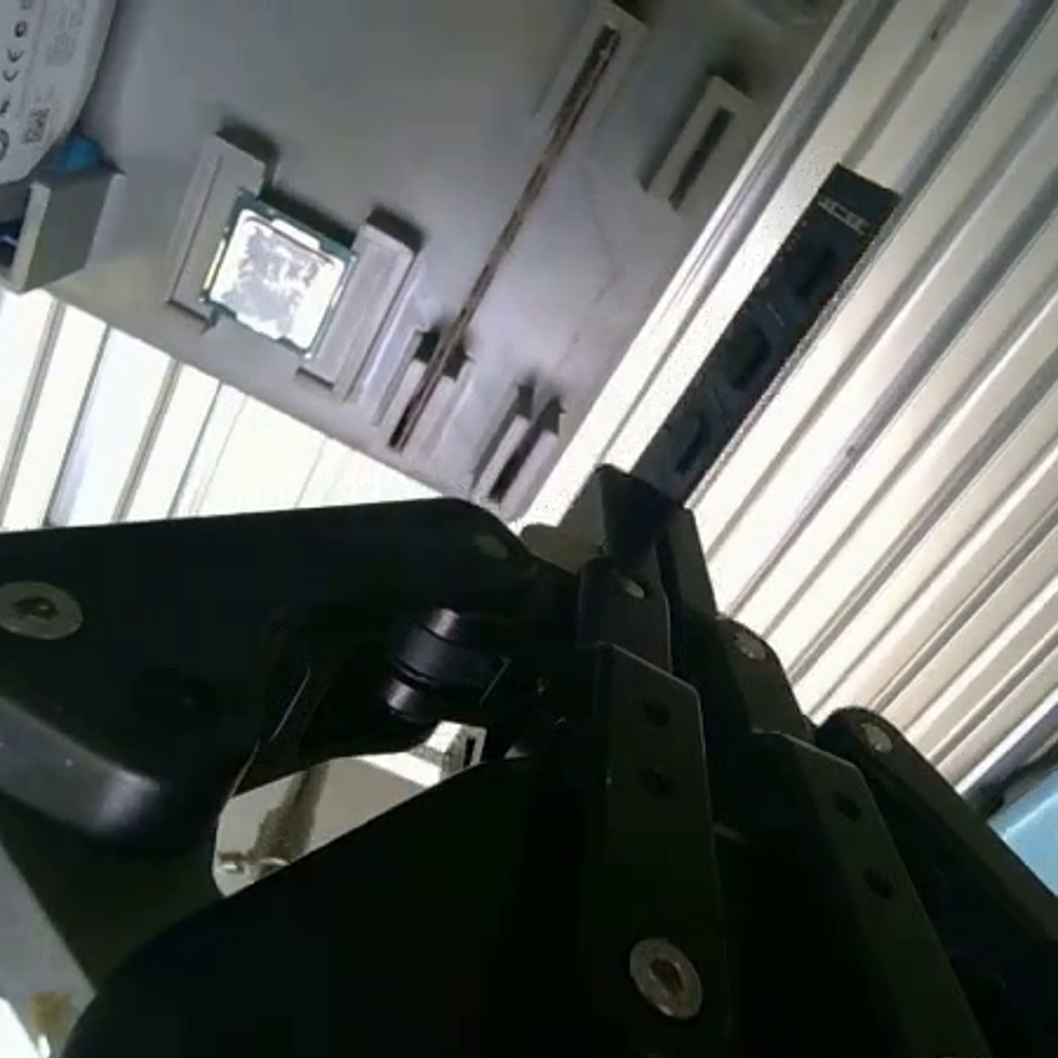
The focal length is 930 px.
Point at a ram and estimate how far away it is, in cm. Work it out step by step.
Location: (781, 309)
Edge pixels: (659, 485), (869, 181)
Size in pixels = √((869 - 659)² + (485 - 181)²) = 369 px
Real size ≈ 5.4 cm
Depth = focal length · real size / size in pixels = 930 · 5.4 / 369 = 13.6 cm
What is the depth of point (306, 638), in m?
0.091
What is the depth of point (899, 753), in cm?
11.3
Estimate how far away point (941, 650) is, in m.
0.369
